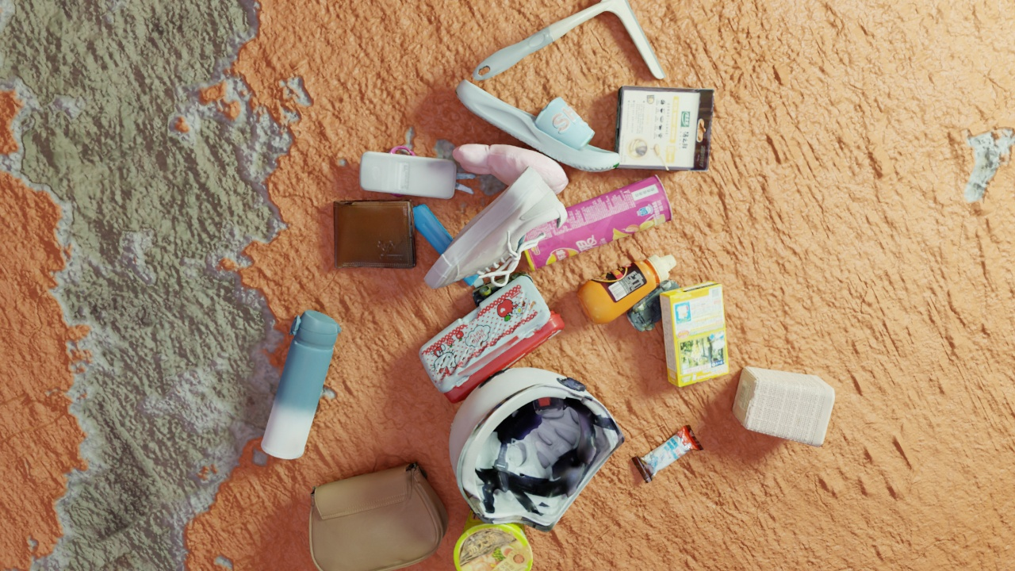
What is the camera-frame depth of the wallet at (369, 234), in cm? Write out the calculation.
Edge pixels: (333, 234), (414, 234)
Actual span across the view ≈ 11.6 cm
Span in the image = 414 - 333 = 81 px
Focal length ≈ 730 px
Distance = focal length × actual span / span in the image = 730 × 11.6 / 81 = 104.5 cm
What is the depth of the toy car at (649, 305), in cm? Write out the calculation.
Edge pixels: (633, 326), (679, 286)
Actual span across the view ≈ 9.0 cm
Span in the image = √((679 - 633)² + (326 - 286)²) = 61 px
Distance = focal length × actual span / span in the image = 730 × 9.0 / 61 = 107.7 cm
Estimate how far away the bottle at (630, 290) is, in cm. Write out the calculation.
Edge pixels: (580, 304), (676, 265)
Actual span across the view ≈ 14.9 cm
Span in the image = √((676 - 580)² + (304 - 265)²) = 104 px
Distance = focal length × actual span / span in the image = 730 × 14.9 / 104 = 104.6 cm
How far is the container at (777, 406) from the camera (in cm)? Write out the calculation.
Edge pixels: (736, 392), (831, 415)
Actual span across the view ≈ 14.2 cm
Span in the image = √((831 - 736)² + (415 - 392)²) = 98 px
Distance = focal length × actual span / span in the image = 730 × 14.2 / 98 = 105.8 cm
